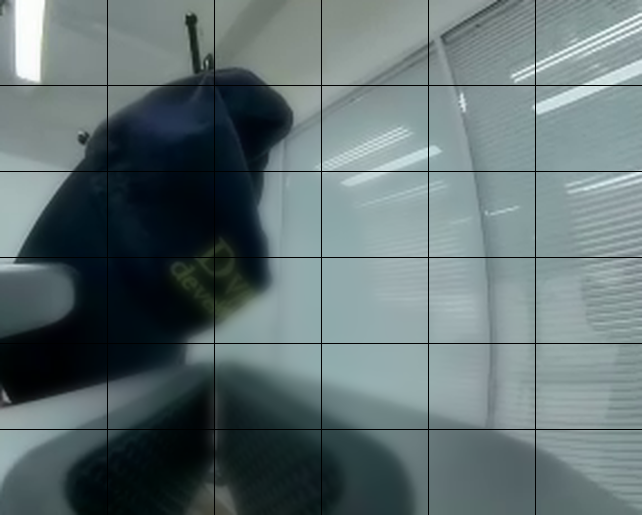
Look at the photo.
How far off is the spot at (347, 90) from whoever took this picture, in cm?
172
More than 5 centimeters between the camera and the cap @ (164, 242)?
Yep
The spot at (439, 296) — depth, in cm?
133
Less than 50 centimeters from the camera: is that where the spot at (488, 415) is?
Nope
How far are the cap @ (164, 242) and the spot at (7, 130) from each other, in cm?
395
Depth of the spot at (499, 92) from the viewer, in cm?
119
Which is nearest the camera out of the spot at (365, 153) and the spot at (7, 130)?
spot at (365, 153)
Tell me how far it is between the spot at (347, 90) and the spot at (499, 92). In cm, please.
81
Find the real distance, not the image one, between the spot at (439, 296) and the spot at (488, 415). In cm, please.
45
